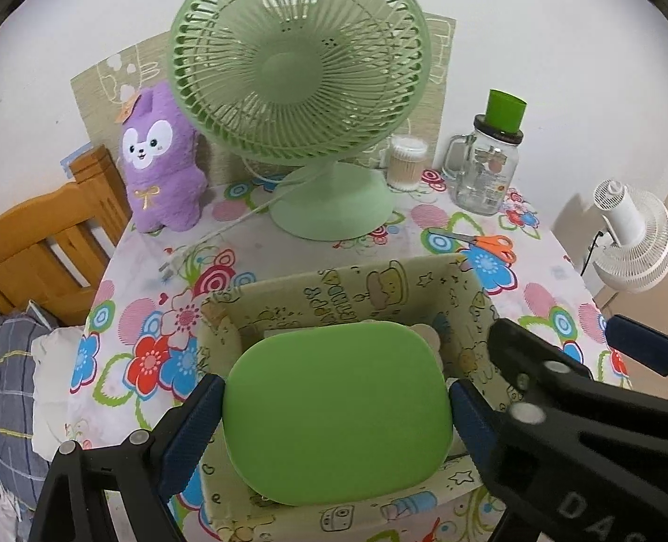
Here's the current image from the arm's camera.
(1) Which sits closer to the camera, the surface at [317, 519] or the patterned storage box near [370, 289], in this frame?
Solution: surface at [317, 519]
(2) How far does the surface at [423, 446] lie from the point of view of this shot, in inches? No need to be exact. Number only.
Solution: 4
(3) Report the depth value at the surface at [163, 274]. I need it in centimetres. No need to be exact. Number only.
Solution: 33
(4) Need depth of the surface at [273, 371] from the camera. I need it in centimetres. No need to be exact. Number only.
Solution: 10
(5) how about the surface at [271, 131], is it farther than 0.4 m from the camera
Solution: no
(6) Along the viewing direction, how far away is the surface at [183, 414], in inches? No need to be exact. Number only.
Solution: 3
